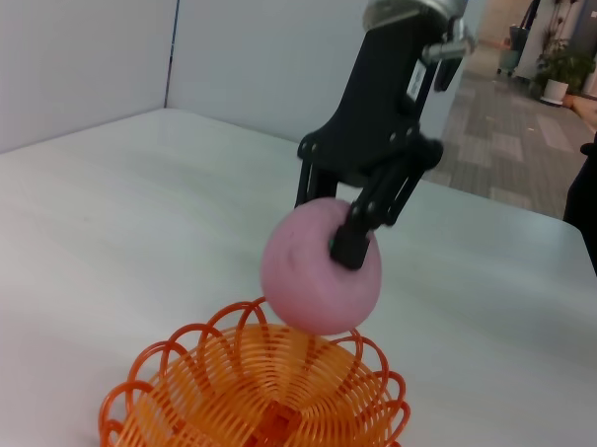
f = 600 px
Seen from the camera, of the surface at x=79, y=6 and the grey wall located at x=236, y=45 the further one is the grey wall located at x=236, y=45.
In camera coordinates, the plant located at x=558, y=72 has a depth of 4.084 m.
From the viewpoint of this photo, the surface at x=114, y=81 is 0.691 m away.
